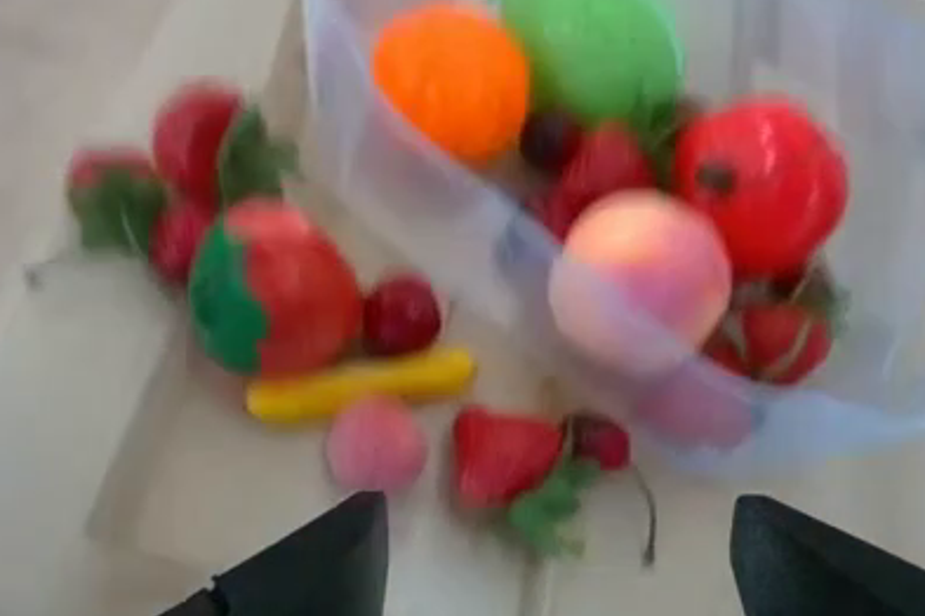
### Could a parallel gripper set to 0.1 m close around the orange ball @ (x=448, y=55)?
Yes

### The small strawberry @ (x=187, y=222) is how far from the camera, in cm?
It's 21.0 cm away.

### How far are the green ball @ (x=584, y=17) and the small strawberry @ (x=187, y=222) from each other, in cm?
My estimate is 14.4 cm.

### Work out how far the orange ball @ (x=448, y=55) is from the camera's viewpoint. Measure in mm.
I'd estimate 232 mm.

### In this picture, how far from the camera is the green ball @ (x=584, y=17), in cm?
Roughly 25.0 cm.

